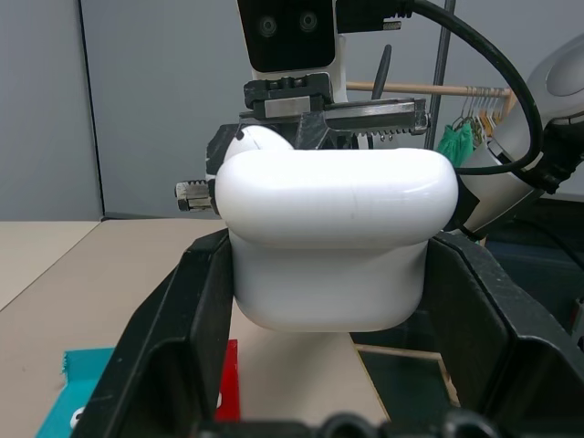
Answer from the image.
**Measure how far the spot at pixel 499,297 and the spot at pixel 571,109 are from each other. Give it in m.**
0.26 meters

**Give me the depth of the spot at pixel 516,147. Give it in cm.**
28 centimeters

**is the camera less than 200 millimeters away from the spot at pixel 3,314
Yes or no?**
No

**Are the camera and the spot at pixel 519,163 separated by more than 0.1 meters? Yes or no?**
Yes

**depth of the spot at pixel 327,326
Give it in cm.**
9 centimeters

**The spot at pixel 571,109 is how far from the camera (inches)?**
10 inches

